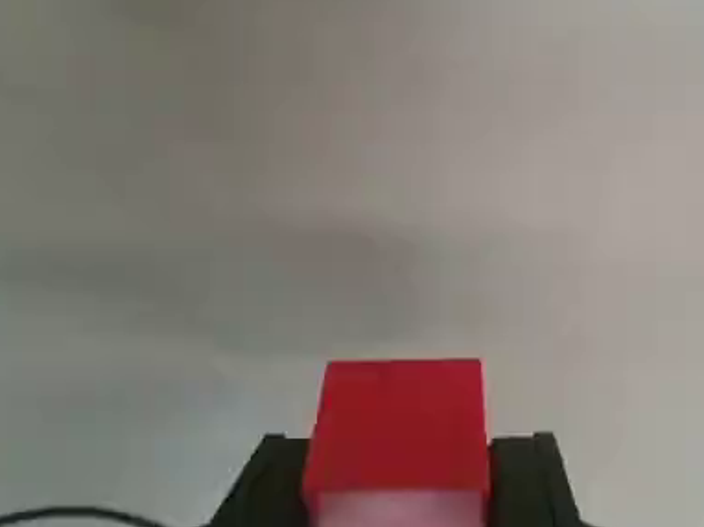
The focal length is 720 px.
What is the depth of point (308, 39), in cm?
18.7
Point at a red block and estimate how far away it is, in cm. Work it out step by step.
Pixel: (398, 467)
Edge pixels: (305, 476), (487, 476)
Span in pixels = 487 − 305 = 182 px
Actual span ≈ 3.1 cm
Distance = focal length × actual span ÷ span in pixels = 720 × 3.1 ÷ 182 = 12.3 cm
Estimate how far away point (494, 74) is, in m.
0.200
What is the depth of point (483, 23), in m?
0.192
